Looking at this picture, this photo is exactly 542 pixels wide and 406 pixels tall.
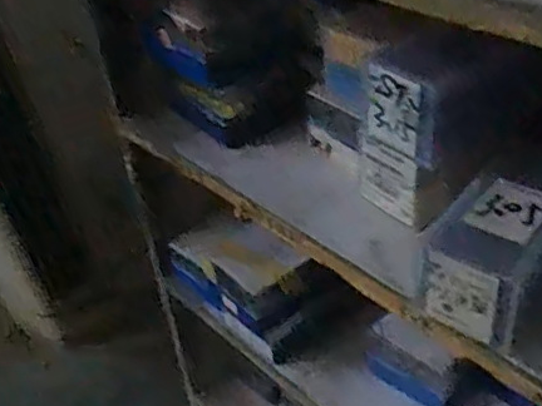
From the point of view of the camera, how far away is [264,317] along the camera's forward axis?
0.594 m

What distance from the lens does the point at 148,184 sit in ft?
3.197

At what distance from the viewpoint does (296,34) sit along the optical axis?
63.1 cm

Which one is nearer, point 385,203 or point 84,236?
point 385,203

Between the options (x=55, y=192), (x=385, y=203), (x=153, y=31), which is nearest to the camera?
(x=385, y=203)

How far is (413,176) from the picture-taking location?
0.441 m

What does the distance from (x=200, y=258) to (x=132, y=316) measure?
48.8 cm

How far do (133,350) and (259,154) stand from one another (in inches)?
23.19

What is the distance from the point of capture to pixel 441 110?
40.6 cm

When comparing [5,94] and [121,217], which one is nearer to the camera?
[5,94]

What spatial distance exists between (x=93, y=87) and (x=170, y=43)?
14.6 cm

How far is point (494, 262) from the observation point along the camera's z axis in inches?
14.46

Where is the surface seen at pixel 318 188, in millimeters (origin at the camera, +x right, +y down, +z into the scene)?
(38, -12, 566)

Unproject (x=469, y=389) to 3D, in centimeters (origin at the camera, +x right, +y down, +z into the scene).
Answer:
(16.0, 15.0, 56.1)

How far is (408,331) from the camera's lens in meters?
0.574

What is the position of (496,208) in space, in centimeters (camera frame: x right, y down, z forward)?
(12.7, 0.3, 39.3)

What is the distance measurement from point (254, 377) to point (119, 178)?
0.323 meters

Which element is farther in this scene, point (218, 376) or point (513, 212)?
point (218, 376)

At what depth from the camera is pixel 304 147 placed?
1.865 feet

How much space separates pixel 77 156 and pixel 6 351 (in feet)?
1.283

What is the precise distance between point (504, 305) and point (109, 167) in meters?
0.645

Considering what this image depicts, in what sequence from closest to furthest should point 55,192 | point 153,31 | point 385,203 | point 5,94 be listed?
1. point 385,203
2. point 153,31
3. point 5,94
4. point 55,192

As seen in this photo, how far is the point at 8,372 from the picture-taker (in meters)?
1.078
